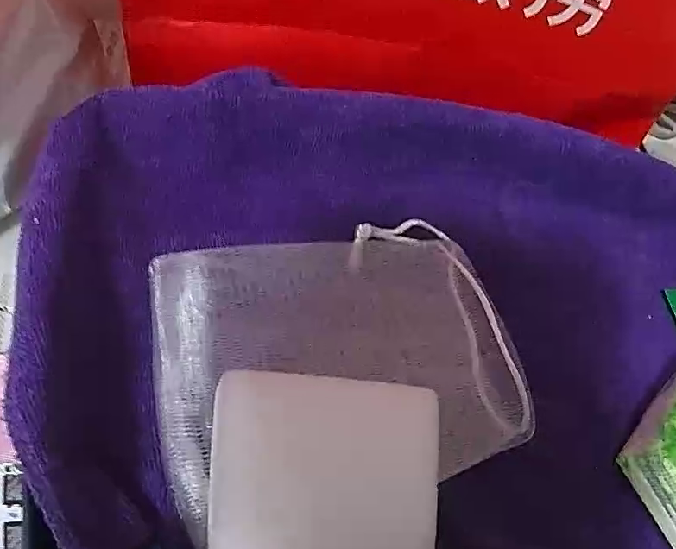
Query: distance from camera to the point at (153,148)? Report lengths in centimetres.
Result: 15.9 centimetres
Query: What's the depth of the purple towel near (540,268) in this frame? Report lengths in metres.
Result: 0.197 metres
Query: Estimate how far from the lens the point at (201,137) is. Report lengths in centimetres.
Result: 16.4 centimetres
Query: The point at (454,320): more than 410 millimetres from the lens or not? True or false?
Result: false
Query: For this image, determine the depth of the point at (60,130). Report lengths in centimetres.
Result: 14.6 centimetres
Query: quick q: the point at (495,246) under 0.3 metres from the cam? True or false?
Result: true
